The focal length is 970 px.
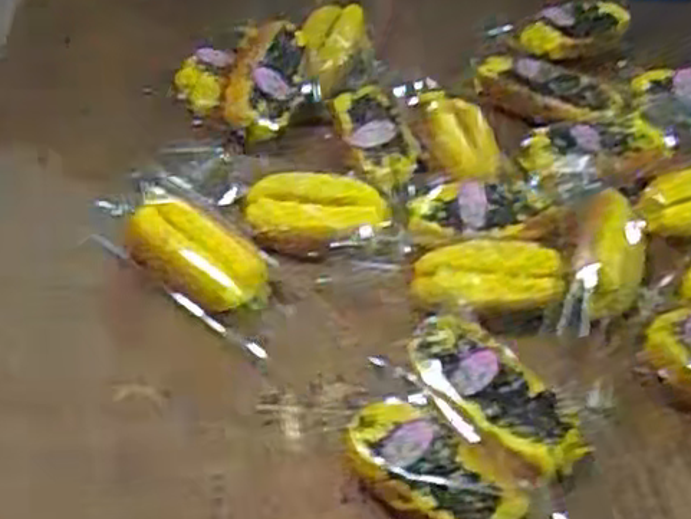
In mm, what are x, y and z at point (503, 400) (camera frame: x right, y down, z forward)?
(109, 99, 708)

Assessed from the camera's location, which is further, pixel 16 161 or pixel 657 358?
pixel 16 161

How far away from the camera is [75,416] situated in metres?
0.673

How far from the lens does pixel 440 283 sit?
796 millimetres

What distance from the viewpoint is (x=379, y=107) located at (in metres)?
0.929

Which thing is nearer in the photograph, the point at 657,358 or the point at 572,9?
the point at 657,358

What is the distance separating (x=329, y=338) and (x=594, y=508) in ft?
0.742

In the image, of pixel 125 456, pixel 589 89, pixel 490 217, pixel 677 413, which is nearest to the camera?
pixel 125 456

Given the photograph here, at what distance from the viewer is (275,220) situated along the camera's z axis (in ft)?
2.682

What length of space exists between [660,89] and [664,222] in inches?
6.69

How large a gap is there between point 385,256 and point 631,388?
0.687 feet

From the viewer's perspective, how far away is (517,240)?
0.827m

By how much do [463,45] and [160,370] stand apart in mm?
836

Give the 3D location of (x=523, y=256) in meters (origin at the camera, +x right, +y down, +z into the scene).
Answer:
(0.141, -0.002, 0.813)

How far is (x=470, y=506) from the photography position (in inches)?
25.41

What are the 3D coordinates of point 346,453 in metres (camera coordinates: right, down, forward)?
(0.000, 0.132, 0.666)

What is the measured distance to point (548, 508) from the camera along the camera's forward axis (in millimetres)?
667

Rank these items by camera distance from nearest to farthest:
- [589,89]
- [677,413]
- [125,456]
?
[125,456] → [677,413] → [589,89]

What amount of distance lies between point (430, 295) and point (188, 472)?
24.9 centimetres

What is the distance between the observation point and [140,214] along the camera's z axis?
768 mm

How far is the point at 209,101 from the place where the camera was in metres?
0.898

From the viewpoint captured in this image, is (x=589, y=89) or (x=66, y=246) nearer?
(x=66, y=246)

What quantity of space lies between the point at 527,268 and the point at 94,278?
0.347 metres
